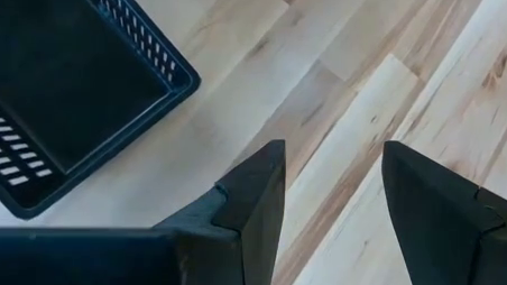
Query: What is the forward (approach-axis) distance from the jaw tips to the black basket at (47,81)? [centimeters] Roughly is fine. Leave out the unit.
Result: 13
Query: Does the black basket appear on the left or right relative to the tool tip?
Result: left
